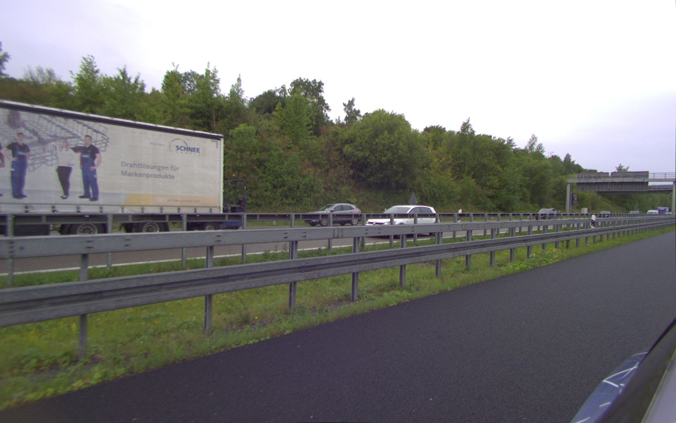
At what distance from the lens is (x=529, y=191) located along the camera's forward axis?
6451 cm

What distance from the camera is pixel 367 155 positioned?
136 feet

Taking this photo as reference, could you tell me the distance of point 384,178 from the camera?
129 feet

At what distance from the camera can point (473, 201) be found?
2066 inches

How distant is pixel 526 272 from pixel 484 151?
56.4m

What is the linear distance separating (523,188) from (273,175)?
175 ft

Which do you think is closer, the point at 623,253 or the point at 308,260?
the point at 308,260

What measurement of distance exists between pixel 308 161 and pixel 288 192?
7343 millimetres

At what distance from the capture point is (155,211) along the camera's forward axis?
6984 mm

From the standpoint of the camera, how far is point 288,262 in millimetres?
8544

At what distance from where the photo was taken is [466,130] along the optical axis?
61.4 m

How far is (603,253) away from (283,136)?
2801 centimetres

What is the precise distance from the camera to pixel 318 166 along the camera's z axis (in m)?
41.0

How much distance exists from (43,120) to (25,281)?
6.81 meters

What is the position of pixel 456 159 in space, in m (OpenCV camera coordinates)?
(20.46, -7.64, 58.15)

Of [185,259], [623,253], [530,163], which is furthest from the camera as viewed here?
[530,163]

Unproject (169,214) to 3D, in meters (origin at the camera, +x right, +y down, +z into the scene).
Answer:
(-3.39, 0.14, 7.23)

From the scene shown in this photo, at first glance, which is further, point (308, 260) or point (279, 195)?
point (279, 195)

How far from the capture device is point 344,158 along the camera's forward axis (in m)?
40.0

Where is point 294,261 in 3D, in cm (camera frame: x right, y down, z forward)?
(-97, 129, 867)

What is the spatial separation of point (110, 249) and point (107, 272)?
11.0 ft

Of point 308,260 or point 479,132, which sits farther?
point 479,132

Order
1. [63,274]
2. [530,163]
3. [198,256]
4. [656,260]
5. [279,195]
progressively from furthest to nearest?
1. [530,163]
2. [279,195]
3. [656,260]
4. [198,256]
5. [63,274]
